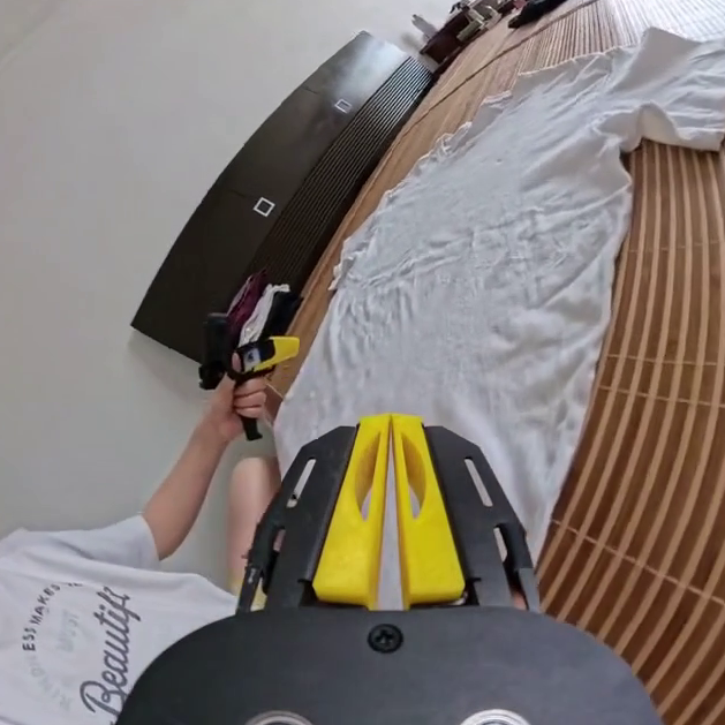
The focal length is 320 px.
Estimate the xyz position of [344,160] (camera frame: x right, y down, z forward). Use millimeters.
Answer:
(-99, -947, 1380)

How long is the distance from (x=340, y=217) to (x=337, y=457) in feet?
4.813

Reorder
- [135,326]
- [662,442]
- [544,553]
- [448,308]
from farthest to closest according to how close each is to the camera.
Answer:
[135,326], [448,308], [544,553], [662,442]

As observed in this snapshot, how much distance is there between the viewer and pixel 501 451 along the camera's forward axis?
0.169 metres

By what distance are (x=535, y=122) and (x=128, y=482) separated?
1743mm

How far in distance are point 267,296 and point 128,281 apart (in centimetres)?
79.0

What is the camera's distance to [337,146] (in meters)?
1.370

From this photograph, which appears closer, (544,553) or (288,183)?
(544,553)

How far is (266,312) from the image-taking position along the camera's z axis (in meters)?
0.907

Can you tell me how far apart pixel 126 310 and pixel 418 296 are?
136.6 centimetres

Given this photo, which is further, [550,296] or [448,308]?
[448,308]

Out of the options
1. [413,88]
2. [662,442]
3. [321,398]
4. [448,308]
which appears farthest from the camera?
[413,88]

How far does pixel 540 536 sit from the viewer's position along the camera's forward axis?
0.407 feet

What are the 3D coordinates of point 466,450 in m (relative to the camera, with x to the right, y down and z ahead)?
(0.030, 0.025, 0.089)

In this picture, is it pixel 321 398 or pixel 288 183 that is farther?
pixel 288 183

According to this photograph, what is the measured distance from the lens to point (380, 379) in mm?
339

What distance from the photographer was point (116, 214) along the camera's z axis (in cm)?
114.1

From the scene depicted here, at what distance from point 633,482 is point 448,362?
0.169 meters

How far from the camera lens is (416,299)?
35.3cm

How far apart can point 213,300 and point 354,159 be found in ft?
2.987

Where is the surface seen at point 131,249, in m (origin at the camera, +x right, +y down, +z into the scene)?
(-1.001, -0.494, 1.177)

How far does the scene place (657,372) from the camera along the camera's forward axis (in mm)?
111

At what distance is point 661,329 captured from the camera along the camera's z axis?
0.116m
